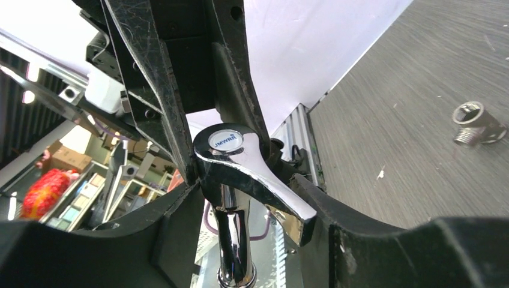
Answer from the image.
<question>Looking at the gripper, is the threaded metal fitting off to its left or its right?</question>
<answer>Right, no doubt.</answer>
<question>If the gripper moves 60 millimetres in the direction it points, is it still short of the threaded metal fitting, or not?</question>
<answer>yes</answer>
<question>What depth would a depth sensor at the camera report for the chrome faucet?</question>
<answer>The depth is 102 millimetres.</answer>
<question>What side-to-side motion aligns the claw with the chrome faucet?</question>
<answer>2 millimetres left.</answer>
